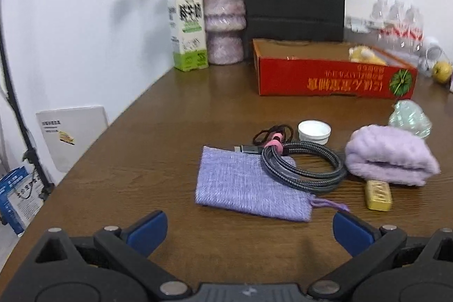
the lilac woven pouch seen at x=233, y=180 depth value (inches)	9
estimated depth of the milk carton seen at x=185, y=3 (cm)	56
